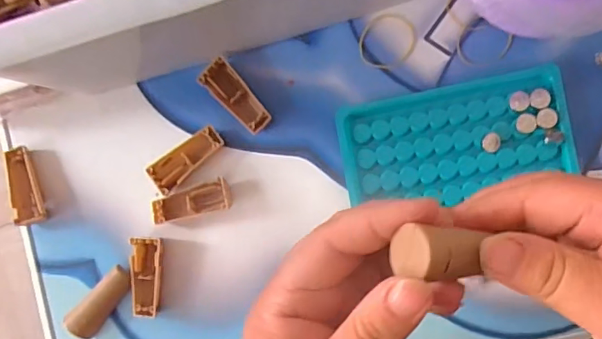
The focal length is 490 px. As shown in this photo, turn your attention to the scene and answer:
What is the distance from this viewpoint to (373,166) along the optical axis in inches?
11.63

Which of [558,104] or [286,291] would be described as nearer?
[286,291]

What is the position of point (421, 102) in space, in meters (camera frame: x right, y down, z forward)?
(0.074, -0.040, 0.296)

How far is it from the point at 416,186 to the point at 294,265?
12.9 centimetres

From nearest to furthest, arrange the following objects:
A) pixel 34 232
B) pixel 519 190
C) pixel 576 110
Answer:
pixel 519 190
pixel 576 110
pixel 34 232

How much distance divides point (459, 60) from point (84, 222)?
26.1cm

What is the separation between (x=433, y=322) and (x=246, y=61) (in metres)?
0.20

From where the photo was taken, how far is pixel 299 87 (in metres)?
0.32

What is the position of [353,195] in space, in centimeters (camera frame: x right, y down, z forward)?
(3.3, 1.6, 29.3)

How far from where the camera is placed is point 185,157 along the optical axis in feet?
1.04

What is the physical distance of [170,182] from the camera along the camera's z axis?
314 mm

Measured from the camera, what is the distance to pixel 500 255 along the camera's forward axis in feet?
0.55

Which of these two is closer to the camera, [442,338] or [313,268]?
[313,268]

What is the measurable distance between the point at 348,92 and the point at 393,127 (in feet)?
0.12

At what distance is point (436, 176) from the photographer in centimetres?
28.7

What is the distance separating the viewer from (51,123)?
13.59 inches

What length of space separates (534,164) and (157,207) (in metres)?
0.23

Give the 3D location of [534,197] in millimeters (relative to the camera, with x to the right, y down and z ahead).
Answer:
(89, 10, 177)

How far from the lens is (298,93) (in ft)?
1.03

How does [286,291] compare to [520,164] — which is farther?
[520,164]

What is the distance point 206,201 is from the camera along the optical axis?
12.24 inches

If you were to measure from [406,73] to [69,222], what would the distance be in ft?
0.78

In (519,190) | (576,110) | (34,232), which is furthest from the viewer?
(34,232)
